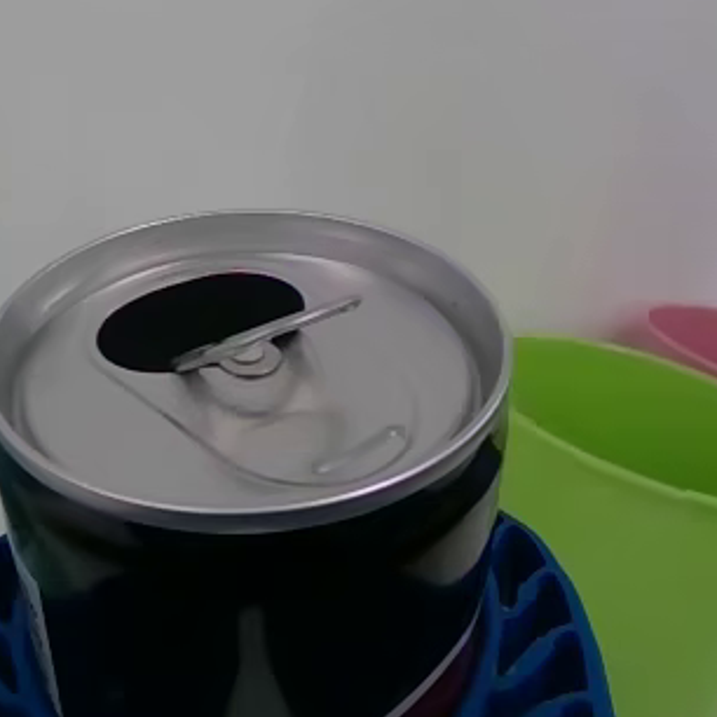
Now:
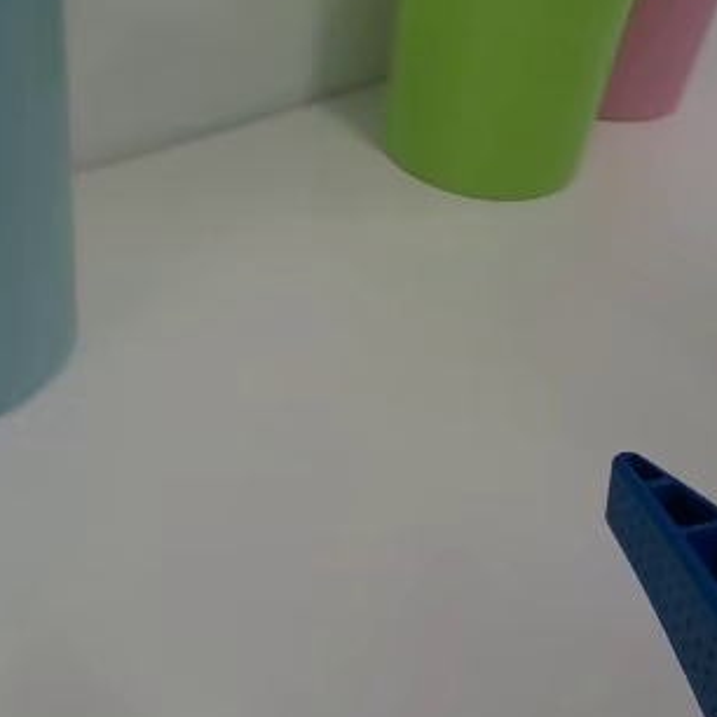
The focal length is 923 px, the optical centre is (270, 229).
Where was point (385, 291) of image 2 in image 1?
out of view
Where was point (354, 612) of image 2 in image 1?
out of view
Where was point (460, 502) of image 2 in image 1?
out of view
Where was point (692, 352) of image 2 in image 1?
out of view
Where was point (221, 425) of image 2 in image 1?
out of view
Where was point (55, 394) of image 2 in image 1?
out of view
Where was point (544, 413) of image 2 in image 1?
out of view
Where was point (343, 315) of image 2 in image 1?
out of view
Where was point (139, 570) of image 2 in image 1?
out of view
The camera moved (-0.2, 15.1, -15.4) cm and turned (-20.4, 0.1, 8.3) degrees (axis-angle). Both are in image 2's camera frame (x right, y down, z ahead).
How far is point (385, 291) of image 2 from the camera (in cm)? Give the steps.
Same point in image 1: out of view, so can't triangulate
Depth by eye: about 55.1 cm
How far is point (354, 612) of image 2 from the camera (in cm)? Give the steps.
Same point in image 1: out of view, so can't triangulate
Depth by eye: about 37.2 cm
